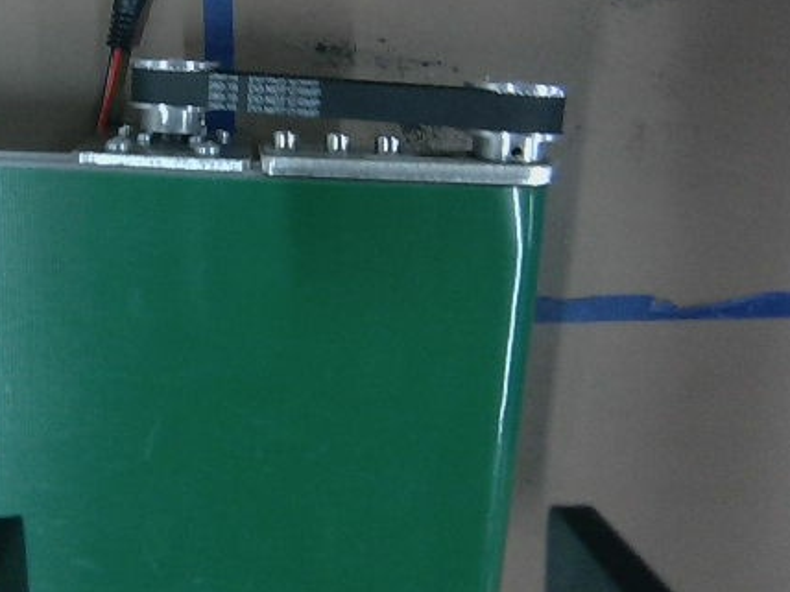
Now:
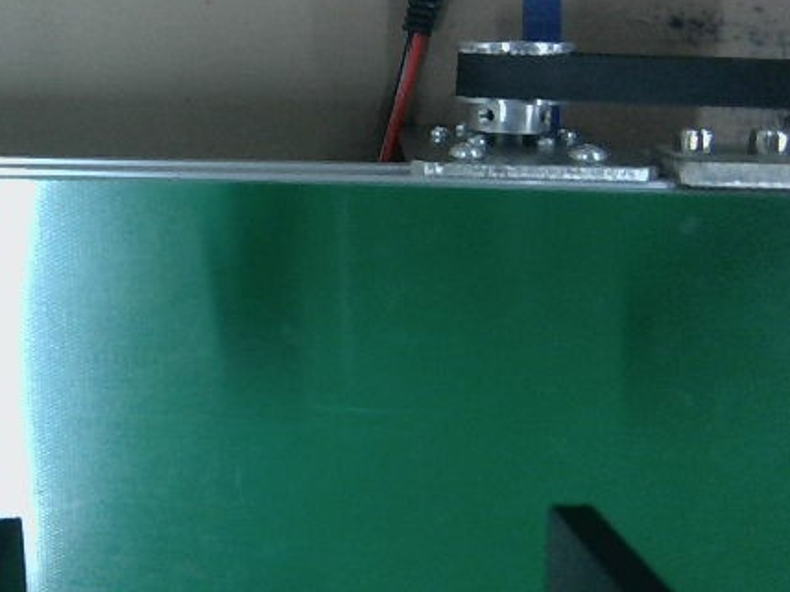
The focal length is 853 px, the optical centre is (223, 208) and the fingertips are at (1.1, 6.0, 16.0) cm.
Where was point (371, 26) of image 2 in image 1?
[85, 42]
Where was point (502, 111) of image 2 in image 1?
[165, 115]
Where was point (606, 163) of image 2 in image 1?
[217, 156]
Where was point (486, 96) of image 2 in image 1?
[151, 102]
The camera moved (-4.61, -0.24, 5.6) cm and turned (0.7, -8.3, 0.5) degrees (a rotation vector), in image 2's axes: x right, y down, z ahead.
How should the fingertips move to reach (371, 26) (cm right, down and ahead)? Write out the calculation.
In image 1: (85, 42)
Lens distortion: small
Without the rotation = (85, 42) rotated by (-0.7, 8.3, -0.5) degrees = (209, 56)
Parallax in x = 209 - 371 = -162 px
Pixels from centre = 209 - 223 = -14 px
Depth = (focal length × move right - pixels from centre × move ahead) / parallax = (853 × (-4.61) - (-14) × 5.6) / (-162) = (-3932.33 - (-78.4)) / (-162) = -3853.93 / (-162) = 23.8 cm
Right of the camera = (x - centre x) × depth / focal length = (371 - 223) × 23.8 / 853 = 4.1 cm
Down from the camera = (y - centre y) × depth / focal length = (26 - 208) × 23.8 / 853 = -5.1 cm
Offset = (right, down, depth) - fingertips = (4.1, -5.1, 23.8) - (1.1, 6.0, 16.0) = (3.0, -11.1, 7.8) cm
Between the fingers? no
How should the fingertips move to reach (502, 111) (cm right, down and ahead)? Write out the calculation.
In image 1: (165, 115)
Lens distortion: small
Without the rotation = (165, 115) rotated by (-0.7, 8.3, -0.5) degrees = (288, 125)
Parallax in x = 288 - 502 = -214 px
Pixels from centre = 288 - 223 = 65 px
Depth = (focal length × move right - pixels from centre × move ahead) / parallax = (853 × (-4.61) - 65 × 5.6) / (-214) = (-3932.33 - 364) / (-214) = -4296.33 / (-214) = 20.1 cm
Right of the camera = (x - centre x) × depth / focal length = (502 - 223) × 20.1 / 853 = 6.6 cm
Down from the camera = (y - centre y) × depth / focal length = (111 - 208) × 20.1 / 853 = -2.3 cm
Offset = (right, down, depth) - fingertips = (6.6, -2.3, 20.1) - (1.1, 6.0, 16.0) = (5.5, -8.3, 4.1) cm
Between the fingers? no
